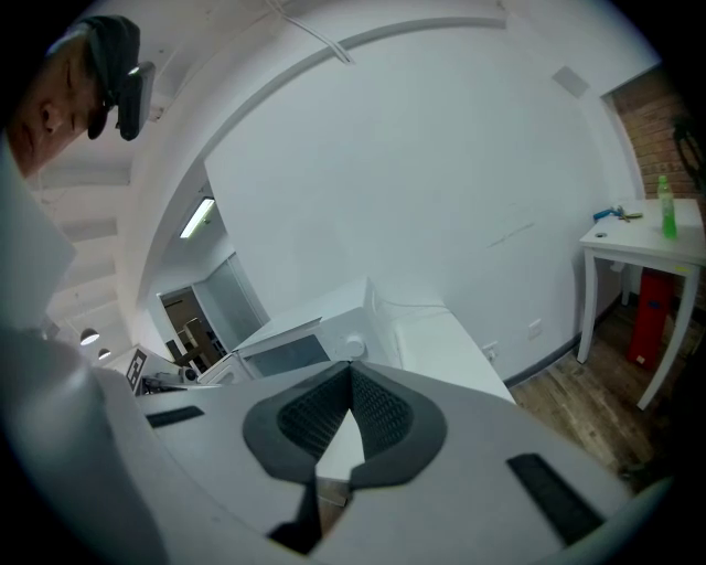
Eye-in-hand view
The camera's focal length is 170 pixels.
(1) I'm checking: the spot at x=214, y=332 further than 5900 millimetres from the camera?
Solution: no
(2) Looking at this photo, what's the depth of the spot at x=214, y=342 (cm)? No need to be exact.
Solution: 405 centimetres
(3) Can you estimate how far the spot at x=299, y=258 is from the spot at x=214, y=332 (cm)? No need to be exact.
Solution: 516 centimetres
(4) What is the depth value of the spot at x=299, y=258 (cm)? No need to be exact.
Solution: 76 centimetres
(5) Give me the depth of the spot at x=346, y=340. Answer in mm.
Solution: 322 millimetres
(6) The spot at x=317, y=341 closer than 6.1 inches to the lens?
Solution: no
